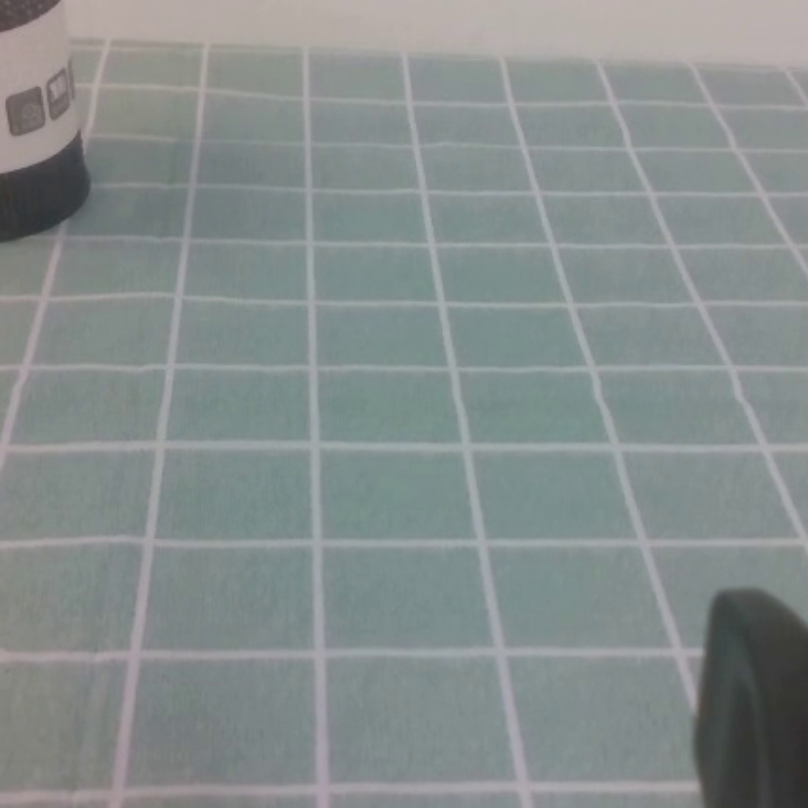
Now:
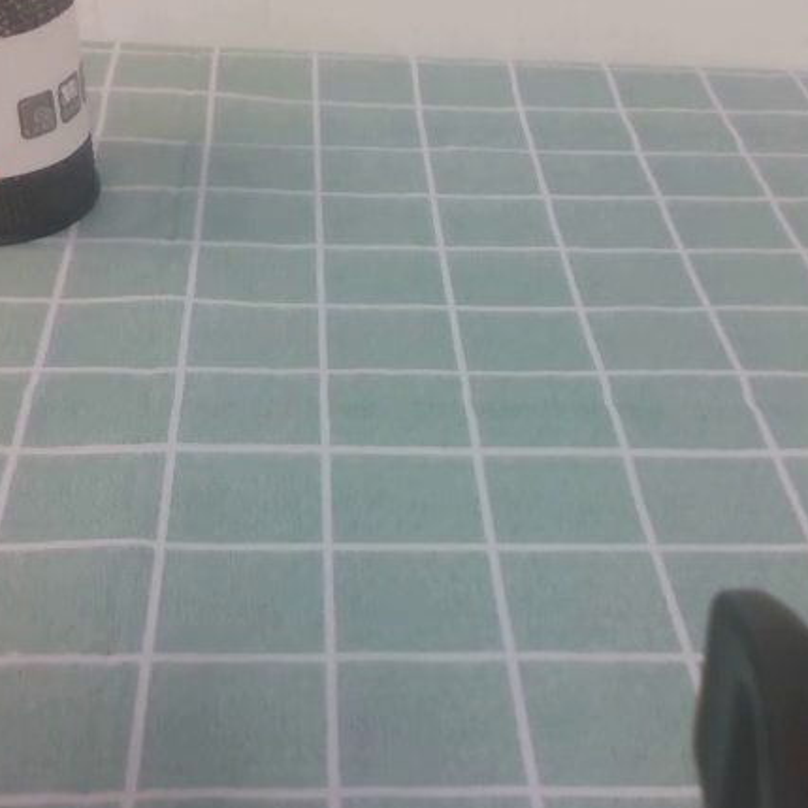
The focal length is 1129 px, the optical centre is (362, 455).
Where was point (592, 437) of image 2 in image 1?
[582, 433]
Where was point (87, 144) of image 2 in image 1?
[76, 140]
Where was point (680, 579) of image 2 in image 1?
[670, 574]
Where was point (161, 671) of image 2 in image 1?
[149, 668]
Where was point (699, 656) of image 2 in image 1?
[691, 652]
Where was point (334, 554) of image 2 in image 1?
[323, 550]
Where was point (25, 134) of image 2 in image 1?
[13, 131]
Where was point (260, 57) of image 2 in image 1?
[251, 53]
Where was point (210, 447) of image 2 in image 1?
[199, 444]
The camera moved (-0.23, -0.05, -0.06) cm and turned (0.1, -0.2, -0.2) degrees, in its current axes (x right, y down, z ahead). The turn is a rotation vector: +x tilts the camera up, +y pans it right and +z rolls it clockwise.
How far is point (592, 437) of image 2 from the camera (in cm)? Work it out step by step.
In image 1: (582, 433)
Lens distortion: small
With the camera's turn undone = (582, 433) rotated by (-0.1, 0.2, 0.2) degrees = (586, 436)
Shift in x = 586 − 592 = -6 px, too small to triangulate
Depth by eye ≈ 39.8 cm
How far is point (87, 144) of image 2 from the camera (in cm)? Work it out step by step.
In image 1: (76, 140)
Lens distortion: small
With the camera's turn undone = (76, 140) rotated by (-0.1, 0.2, 0.2) degrees = (81, 141)
Shift in x = 81 − 87 = -6 px, too small to triangulate
Depth by eye ≈ 46.5 cm
